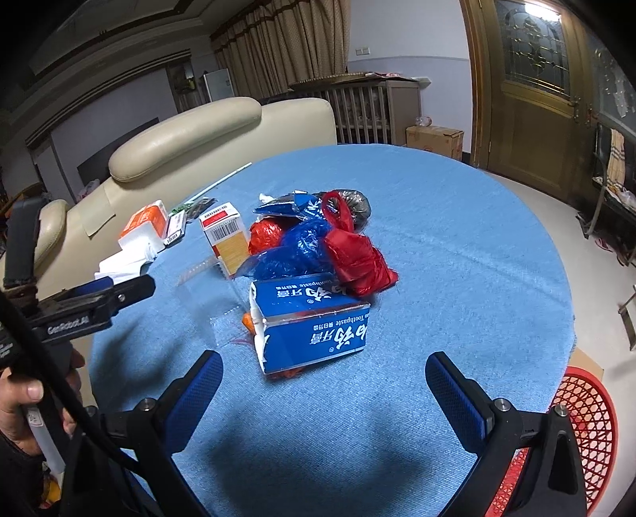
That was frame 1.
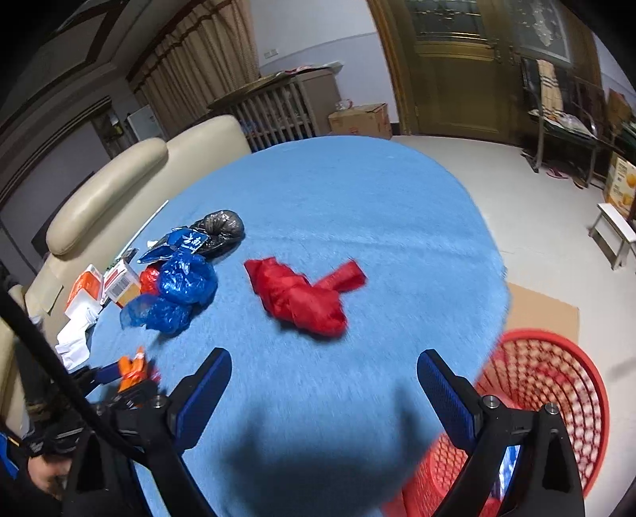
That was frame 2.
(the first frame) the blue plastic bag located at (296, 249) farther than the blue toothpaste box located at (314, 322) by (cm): 6.7
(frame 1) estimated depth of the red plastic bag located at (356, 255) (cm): 17.0
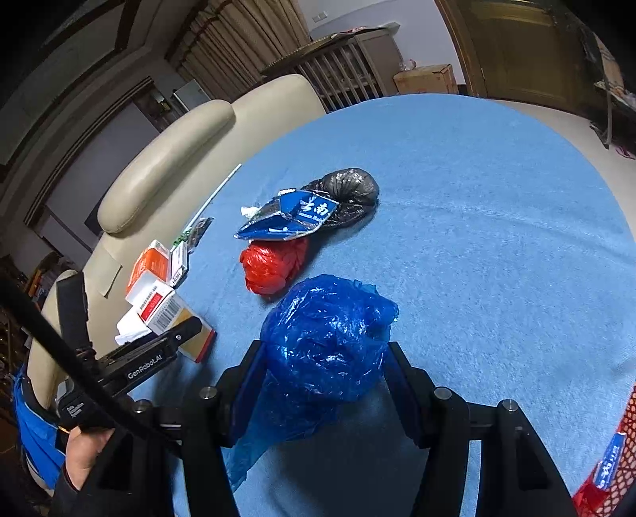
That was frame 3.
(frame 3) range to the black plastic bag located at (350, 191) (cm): 23.4
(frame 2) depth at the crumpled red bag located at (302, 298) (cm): 18.4
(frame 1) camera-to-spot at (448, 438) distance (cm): 13.6
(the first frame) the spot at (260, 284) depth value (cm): 18.7
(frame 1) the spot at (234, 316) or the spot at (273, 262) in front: spot at (273, 262)
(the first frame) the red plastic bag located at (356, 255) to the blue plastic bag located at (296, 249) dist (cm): 8.3
